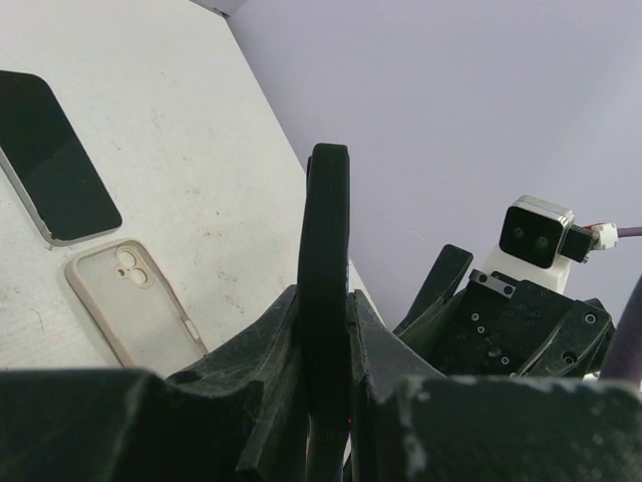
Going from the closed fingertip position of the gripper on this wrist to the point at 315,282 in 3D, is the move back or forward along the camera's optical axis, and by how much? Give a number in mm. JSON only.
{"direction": "back", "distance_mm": 44}

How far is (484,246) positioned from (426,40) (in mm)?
379

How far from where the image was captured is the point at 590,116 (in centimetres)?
68.9

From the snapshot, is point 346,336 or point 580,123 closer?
point 346,336

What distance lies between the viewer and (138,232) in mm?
412

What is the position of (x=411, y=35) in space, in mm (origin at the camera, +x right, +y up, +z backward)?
(161, 362, -760)

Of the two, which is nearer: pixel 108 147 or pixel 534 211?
pixel 534 211

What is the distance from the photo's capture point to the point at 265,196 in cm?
64.6

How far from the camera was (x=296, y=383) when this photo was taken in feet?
0.315

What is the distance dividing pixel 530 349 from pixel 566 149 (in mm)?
563

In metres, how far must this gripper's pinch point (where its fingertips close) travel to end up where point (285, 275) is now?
0.449

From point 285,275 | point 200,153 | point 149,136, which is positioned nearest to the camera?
point 149,136

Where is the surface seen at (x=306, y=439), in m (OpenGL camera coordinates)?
(-0.004, -0.051, -0.110)

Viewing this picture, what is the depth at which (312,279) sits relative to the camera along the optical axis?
0.347ft

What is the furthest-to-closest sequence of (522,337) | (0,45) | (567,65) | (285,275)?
(567,65)
(285,275)
(0,45)
(522,337)

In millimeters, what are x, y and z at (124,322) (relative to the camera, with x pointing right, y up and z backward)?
(-156, -65, -352)

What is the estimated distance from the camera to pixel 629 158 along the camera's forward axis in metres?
0.681

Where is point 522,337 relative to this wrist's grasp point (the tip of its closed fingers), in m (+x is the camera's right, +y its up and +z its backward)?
(0.131, -0.045, -0.130)

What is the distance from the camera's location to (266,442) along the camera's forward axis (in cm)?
6.7

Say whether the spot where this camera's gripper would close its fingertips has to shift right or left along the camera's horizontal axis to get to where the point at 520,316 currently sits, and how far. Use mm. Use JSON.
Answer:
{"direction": "right", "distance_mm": 133}

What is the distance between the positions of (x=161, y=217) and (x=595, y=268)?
2.311ft

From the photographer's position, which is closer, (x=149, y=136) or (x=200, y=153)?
(x=149, y=136)

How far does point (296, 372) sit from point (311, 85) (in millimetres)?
810

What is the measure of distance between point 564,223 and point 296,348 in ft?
0.839

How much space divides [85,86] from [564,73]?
2.265 feet

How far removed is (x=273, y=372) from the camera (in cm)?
7.9

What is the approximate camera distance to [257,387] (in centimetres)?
6.6
